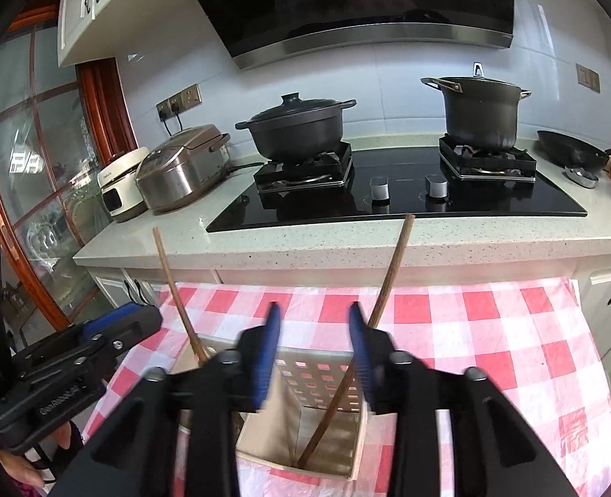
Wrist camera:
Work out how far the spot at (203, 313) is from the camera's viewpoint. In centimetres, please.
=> Its depth is about 44.0cm.
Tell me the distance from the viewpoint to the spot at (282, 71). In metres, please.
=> Maybe 0.719m.
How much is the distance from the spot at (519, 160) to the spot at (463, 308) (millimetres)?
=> 379mm
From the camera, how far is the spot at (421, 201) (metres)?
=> Depth: 0.404m.
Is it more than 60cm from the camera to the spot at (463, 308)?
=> no
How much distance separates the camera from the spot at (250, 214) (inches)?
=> It's about 20.1in away.
